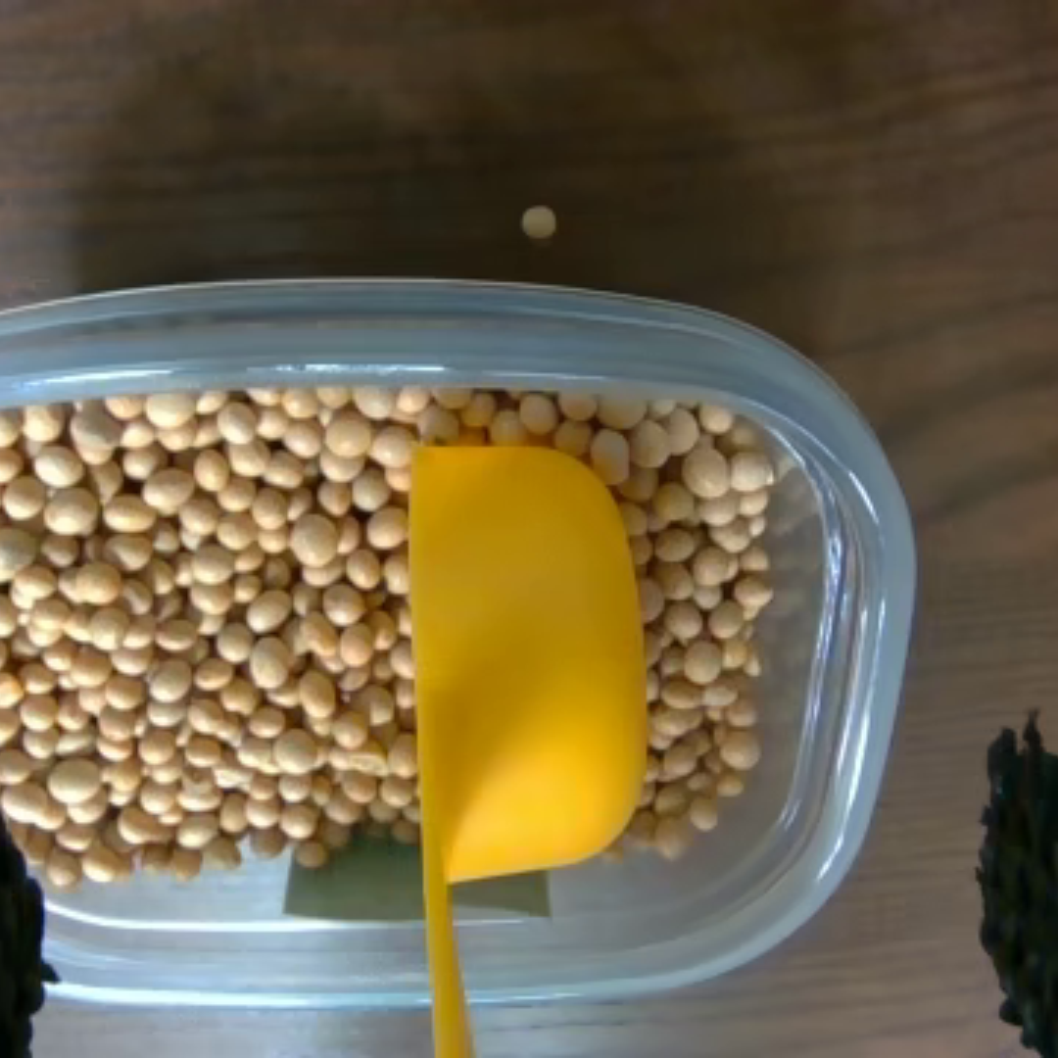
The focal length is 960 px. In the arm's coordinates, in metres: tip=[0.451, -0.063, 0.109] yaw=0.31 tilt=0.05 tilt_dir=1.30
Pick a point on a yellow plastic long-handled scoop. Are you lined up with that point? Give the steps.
Yellow plastic long-handled scoop: at (524, 589)
Where the gripper would land: (466, 675)
Gap right in the image ≈ 0.008 m
Gap up in the image ≈ 0.010 m
Image right, in the arm's axes = (cos(yaw), sin(yaw)) = (cos(0.31), sin(0.31)) = (0.952, 0.305)
Image up, in the arm's axes = (-sin(yaw), cos(yaw)) = (-0.305, 0.952)
Move = gap right * image right + gap up * image up = 0.008 * (0.952, 0.305) + 0.010 * (-0.305, 0.952) = (0.005, 0.012) m
Target = tip + move = (0.451, -0.063) + (0.005, 0.012) = (0.456, -0.051) m
Distance to move = sqrt(0.005^2 + 0.012^2) = 0.013 m
Lined up (within 0.02 m)? 0.013 < 0.02, so yes
